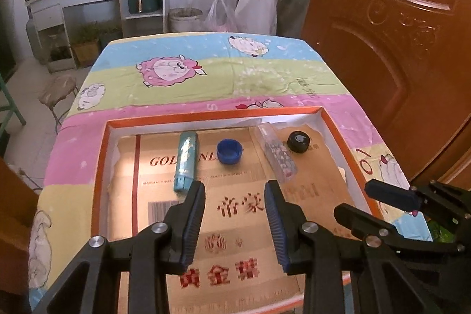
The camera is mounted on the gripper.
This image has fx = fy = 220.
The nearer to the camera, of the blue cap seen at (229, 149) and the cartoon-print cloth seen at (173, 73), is the blue cap.
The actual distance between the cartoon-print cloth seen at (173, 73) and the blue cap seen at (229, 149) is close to 19.8 centimetres.
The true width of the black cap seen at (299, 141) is 3.0 centimetres.
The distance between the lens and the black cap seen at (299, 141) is 27.1 centimetres.
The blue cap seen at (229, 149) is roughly 3.1 centimetres across.
